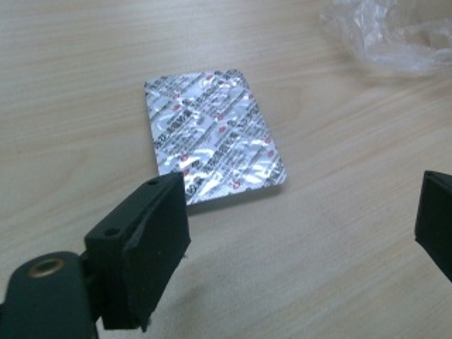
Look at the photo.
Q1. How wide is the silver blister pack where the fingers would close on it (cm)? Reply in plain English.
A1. The breadth of the silver blister pack is about 5.7 cm.

